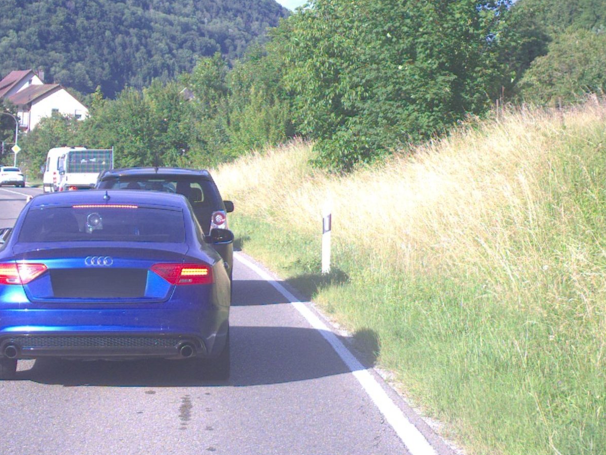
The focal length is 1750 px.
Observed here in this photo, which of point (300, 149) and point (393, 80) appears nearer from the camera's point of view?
point (393, 80)

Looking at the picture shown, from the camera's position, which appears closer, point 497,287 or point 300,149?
point 497,287

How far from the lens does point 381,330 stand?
1645 centimetres

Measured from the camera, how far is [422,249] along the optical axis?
23009mm

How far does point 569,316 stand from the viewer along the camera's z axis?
1597 centimetres

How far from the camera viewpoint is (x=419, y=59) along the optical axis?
1864 inches

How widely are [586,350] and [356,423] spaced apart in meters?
2.62

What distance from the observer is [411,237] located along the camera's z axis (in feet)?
82.6

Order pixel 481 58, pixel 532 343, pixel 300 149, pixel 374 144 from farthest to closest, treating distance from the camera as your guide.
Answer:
pixel 300 149 > pixel 374 144 > pixel 481 58 > pixel 532 343

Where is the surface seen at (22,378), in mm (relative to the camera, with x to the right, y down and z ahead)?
(-1945, 1036, 12087)

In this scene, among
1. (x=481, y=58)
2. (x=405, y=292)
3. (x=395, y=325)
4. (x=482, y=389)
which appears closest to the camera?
(x=482, y=389)

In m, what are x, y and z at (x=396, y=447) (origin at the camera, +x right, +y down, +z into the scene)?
(0.53, 1.23, 9.91)

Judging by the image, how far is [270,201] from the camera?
163 feet

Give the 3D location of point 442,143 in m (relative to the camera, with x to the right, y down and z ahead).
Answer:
(3.68, -2.21, 46.05)

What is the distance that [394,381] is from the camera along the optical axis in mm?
13196

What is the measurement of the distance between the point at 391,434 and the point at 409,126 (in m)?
35.6

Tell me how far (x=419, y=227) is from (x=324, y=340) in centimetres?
1020

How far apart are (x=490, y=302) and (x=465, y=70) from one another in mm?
29463

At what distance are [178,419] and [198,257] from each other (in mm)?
1308

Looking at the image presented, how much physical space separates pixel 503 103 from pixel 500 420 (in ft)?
121

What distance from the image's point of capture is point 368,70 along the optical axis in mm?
47268

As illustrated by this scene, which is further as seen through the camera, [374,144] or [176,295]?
[374,144]

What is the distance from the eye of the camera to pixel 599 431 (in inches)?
348
